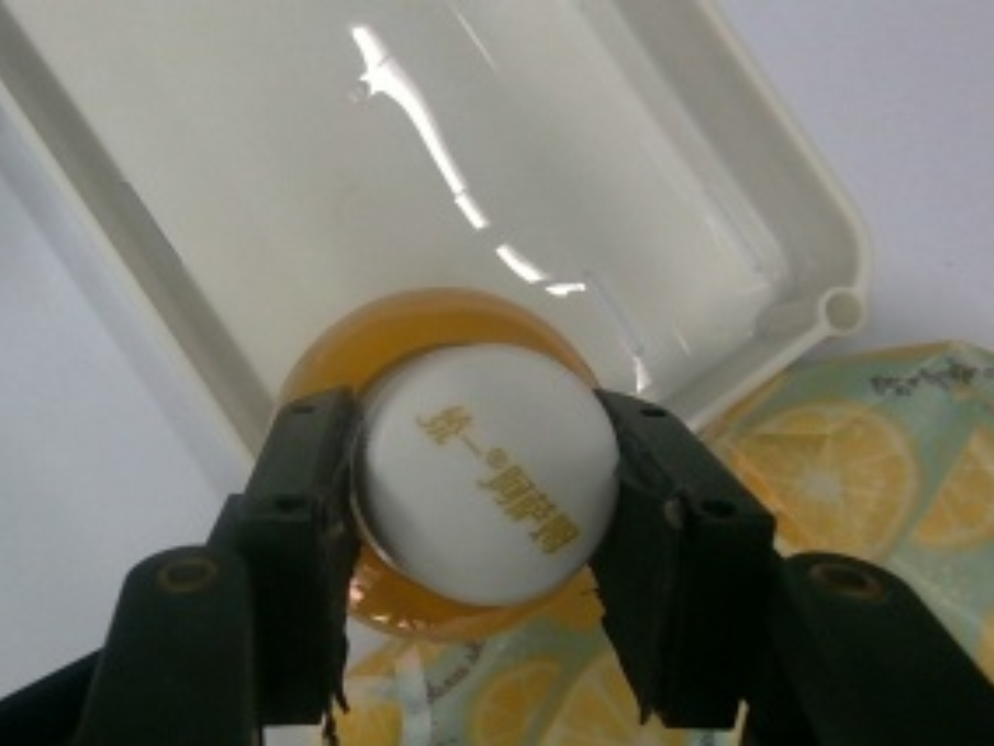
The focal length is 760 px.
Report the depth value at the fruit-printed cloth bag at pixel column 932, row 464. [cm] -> About 21.1 cm.
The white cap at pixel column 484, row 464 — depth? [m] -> Around 0.093 m.
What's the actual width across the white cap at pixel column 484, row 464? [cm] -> Something like 3.2 cm.
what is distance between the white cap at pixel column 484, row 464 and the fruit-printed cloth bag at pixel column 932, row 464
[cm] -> Just about 18.3 cm.
